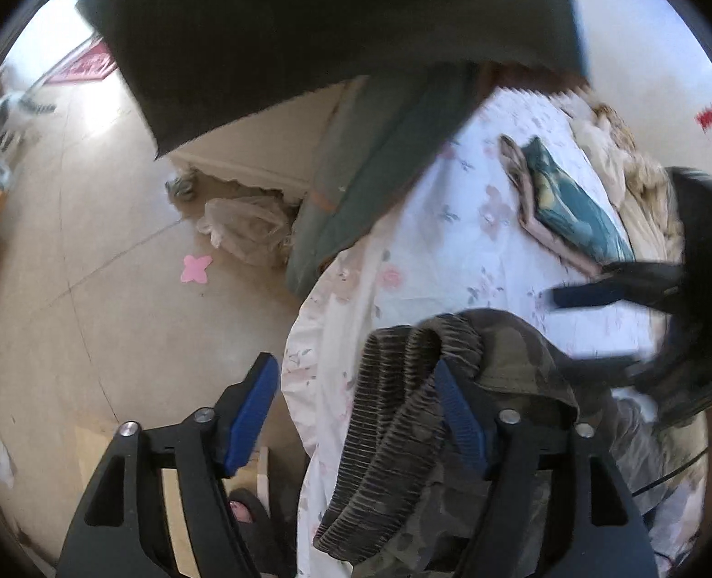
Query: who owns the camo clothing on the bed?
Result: Can't tell from the photo.
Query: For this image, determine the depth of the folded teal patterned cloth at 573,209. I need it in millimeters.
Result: about 261 millimetres
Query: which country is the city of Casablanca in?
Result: Casablanca is in Morocco.
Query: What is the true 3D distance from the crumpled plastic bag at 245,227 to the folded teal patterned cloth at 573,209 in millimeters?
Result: about 577 millimetres
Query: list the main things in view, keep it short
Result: Gripper fingers, camo garment, floral sheet, folded cloths, crumpled plastic, pink floor shape, tiled floor
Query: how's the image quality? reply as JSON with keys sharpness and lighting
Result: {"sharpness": "somewhat soft, blurry on the right", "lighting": "indoor, brighter at the top left, dark in the foreground"}
